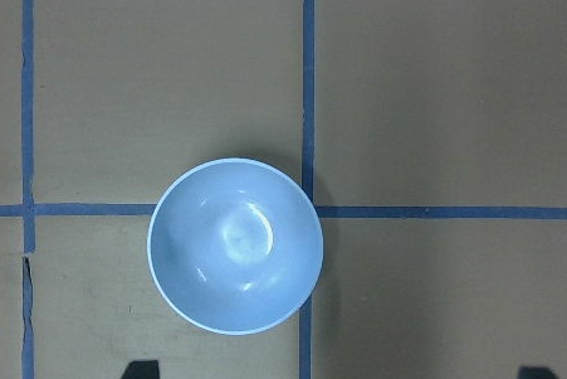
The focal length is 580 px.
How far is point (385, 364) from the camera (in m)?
0.504
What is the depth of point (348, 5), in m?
0.494
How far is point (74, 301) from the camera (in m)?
0.513
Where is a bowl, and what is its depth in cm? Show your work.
Position in the image: (235, 238)
Edge pixels: (147, 246), (322, 246)
Apparent span = 322 - 147 = 175 px
True span: about 13.8 cm
Distance = focal length * true span / apparent span = 580 * 13.8 / 175 = 45.7 cm
